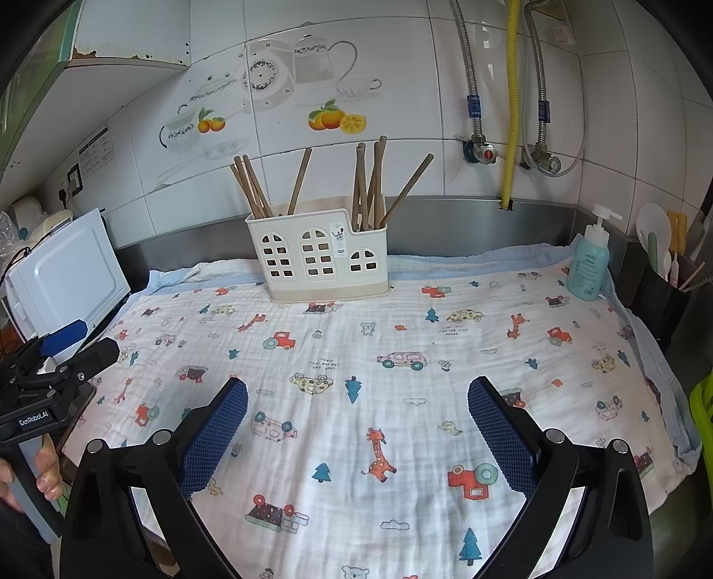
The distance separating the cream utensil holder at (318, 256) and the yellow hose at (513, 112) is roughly 16 inches.
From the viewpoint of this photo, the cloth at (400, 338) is 13 inches away.
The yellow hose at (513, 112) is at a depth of 13 inches.
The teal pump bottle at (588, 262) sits 13 inches from the camera.
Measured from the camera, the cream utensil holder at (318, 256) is 15 inches away.
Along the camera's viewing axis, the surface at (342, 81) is 14 inches out.
